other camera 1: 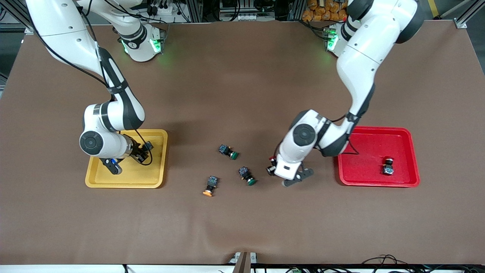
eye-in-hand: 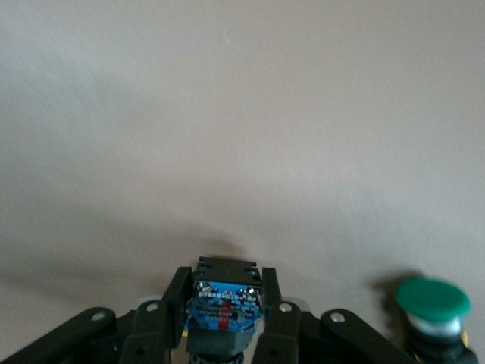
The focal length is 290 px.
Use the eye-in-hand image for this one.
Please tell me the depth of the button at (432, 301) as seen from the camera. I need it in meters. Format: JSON {"result_m": 0.171}
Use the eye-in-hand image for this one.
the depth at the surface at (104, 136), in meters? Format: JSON {"result_m": 0.160}
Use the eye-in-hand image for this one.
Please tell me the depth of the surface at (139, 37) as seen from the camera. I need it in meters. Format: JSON {"result_m": 0.157}
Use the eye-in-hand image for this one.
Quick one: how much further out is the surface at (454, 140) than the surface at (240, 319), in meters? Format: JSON {"result_m": 0.050}
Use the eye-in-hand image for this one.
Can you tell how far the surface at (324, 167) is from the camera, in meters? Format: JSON {"result_m": 0.178}
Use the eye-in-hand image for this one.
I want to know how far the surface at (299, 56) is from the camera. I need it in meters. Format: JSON {"result_m": 0.169}
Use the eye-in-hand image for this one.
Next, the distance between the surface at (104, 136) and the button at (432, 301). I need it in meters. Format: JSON {"result_m": 0.210}
